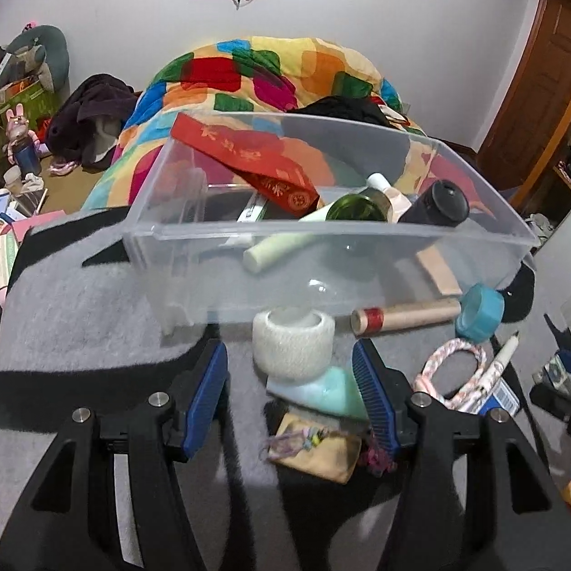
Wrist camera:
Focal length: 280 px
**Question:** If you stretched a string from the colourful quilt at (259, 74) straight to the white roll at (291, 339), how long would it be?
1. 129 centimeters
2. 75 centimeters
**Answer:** 2

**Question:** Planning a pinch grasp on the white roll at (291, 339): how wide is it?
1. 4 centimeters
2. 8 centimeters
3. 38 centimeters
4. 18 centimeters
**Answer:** 1

